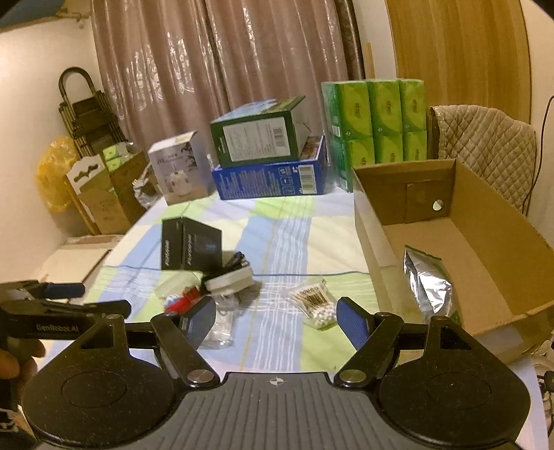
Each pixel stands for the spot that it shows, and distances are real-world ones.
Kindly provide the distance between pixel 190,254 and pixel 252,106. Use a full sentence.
The direct distance between pixel 190,254 and pixel 252,106 works out to 0.499 metres.
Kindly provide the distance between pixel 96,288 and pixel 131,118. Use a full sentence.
The direct distance between pixel 96,288 and pixel 131,118 works out to 1.730 metres.
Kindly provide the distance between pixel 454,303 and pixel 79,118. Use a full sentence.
The direct distance between pixel 454,303 and pixel 79,118 works out to 2.216 metres.
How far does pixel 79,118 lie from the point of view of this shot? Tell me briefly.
Along the camera's viewing axis, pixel 79,118 is 1.387 metres out.
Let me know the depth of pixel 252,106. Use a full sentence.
The estimated depth of pixel 252,106 from the camera is 0.685 metres.
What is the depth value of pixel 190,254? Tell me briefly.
The picture puts pixel 190,254 at a depth of 0.367 metres.
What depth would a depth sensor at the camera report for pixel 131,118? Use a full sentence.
In this image, the depth of pixel 131,118 is roughly 1.694 metres.
